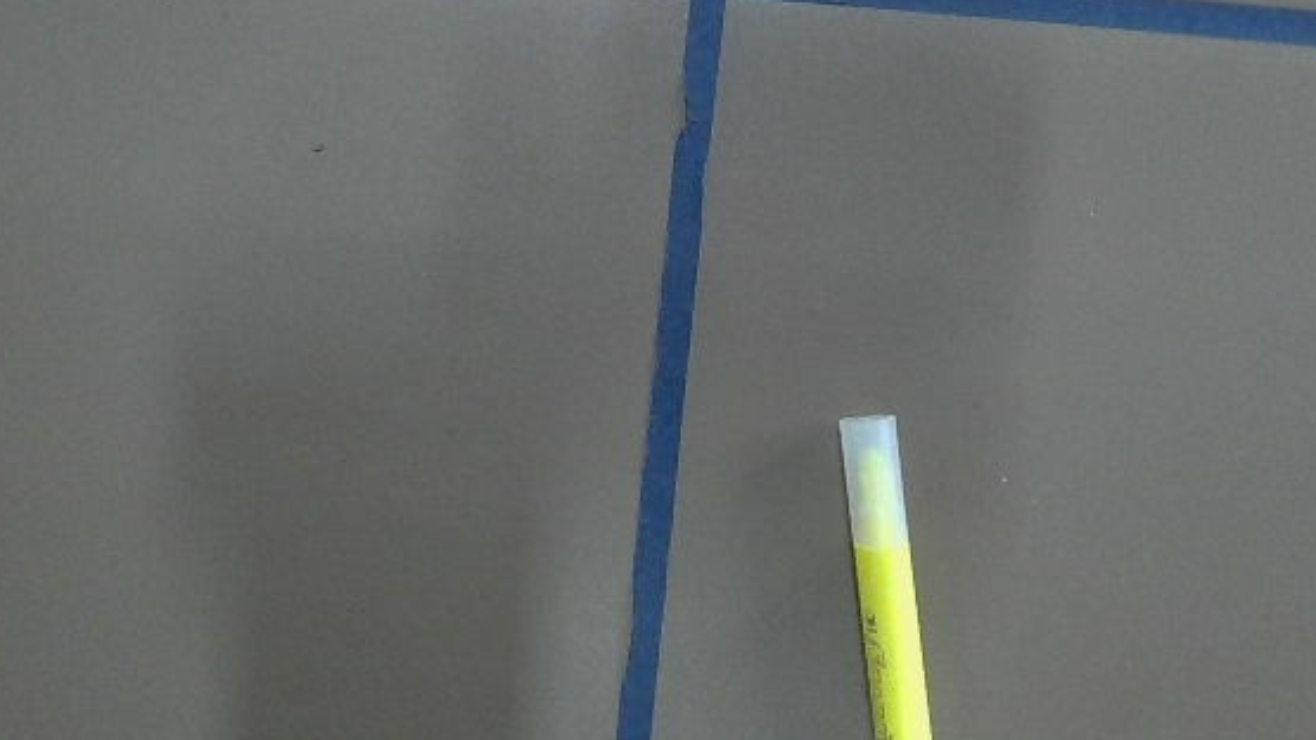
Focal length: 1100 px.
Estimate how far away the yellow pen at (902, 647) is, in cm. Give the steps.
Physical size ≈ 1.7 cm
Edge pixels: (865, 651), (923, 645)
Size in pixels = √((923 − 865)² + (651 − 645)²) = 58 px
Distance from the camera = focal length × physical size ÷ size in pixels = 1100 × 1.7 ÷ 58 = 32.2 cm
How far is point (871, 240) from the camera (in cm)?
31.9
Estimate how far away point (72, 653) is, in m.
0.33
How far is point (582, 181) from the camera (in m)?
0.32
